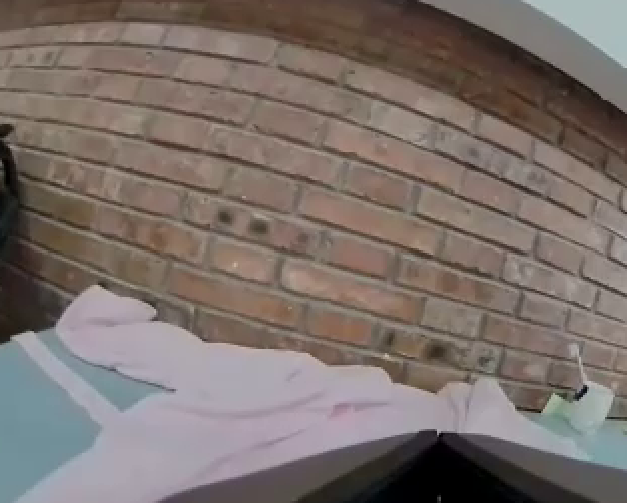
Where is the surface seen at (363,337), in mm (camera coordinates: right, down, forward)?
(78, 143, 489)

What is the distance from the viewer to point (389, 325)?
1.583 feet

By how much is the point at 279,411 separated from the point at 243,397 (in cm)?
4.5

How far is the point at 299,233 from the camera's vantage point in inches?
19.88

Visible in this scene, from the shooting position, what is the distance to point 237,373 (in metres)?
0.411

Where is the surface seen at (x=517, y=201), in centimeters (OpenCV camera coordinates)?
(35.1, -10.1, 45.2)

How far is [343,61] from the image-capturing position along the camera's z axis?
500 millimetres

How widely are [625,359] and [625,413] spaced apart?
157mm

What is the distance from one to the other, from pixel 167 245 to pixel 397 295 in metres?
0.397

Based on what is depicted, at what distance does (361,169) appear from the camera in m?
0.492

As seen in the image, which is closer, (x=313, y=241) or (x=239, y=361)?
(x=239, y=361)

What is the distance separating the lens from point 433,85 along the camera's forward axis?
477 millimetres

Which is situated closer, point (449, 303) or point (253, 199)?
point (449, 303)

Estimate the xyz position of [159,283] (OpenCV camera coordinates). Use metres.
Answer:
(-0.268, 0.050, 0.541)

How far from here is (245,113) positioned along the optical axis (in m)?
0.522

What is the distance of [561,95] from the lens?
1.435ft

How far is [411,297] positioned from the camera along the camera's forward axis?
477 mm

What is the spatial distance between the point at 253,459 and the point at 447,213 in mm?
439

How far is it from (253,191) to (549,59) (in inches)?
22.74

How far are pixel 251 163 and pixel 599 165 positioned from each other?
2.190 ft

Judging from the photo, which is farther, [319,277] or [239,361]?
[319,277]
